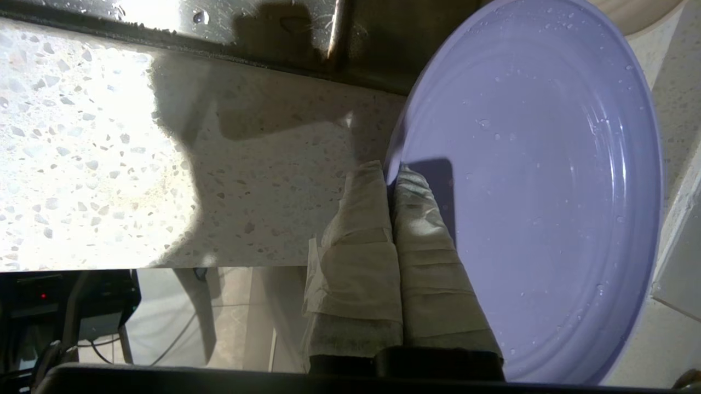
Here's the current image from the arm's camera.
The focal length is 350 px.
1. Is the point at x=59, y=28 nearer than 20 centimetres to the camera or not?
yes
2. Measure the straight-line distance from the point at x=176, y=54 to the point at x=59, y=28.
Roughly 4.0 centimetres in a straight line.
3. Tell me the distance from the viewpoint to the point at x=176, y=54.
That's 14.9 centimetres.
